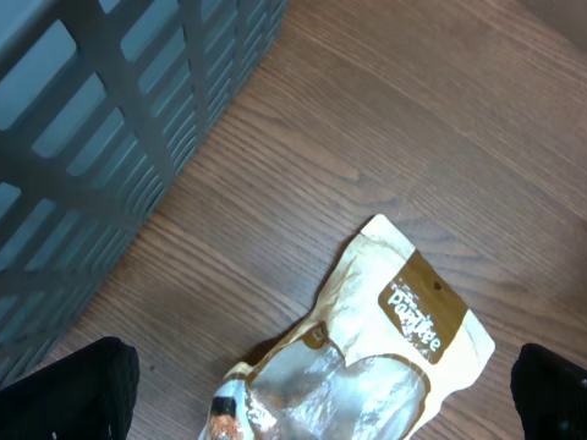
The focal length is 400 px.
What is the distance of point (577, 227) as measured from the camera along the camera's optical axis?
0.361 metres

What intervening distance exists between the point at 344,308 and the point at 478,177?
182 mm

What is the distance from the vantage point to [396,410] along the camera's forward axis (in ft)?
0.955

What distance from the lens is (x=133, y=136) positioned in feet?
0.532

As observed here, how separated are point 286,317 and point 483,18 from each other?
348mm

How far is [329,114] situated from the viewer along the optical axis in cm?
34.9

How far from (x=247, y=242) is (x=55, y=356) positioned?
0.158 m

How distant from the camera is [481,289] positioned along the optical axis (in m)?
0.340

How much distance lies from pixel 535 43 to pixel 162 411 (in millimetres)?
479

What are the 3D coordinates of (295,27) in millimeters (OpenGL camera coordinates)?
(2, 174, -358)

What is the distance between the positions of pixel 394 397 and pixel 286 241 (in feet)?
0.476

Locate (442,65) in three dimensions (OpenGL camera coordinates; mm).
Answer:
(143, 148, -371)

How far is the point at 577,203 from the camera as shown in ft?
1.196

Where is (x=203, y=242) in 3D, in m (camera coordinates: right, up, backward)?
(-0.070, -0.018, -0.319)

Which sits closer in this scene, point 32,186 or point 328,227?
point 32,186

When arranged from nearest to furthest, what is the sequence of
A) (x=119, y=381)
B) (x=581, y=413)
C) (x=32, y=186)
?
1. (x=581, y=413)
2. (x=119, y=381)
3. (x=32, y=186)

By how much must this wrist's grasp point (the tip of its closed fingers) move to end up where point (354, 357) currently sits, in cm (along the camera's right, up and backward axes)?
(3.8, -6.5, -18.7)

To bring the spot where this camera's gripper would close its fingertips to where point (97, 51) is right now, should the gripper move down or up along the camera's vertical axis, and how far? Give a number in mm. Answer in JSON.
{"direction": "up", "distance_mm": 78}

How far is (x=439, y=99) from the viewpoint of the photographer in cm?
36.5

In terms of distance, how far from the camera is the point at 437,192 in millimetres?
350

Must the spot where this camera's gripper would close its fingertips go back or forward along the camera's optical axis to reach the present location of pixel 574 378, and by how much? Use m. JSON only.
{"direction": "back", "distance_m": 0.024}

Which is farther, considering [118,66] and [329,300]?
[329,300]

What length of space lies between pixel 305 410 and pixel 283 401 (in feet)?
0.054

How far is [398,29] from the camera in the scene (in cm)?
37.0

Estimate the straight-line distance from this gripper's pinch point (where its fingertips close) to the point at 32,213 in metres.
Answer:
0.101

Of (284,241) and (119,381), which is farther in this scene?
(284,241)

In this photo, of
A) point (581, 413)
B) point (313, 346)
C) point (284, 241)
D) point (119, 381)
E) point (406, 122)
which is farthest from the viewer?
point (406, 122)
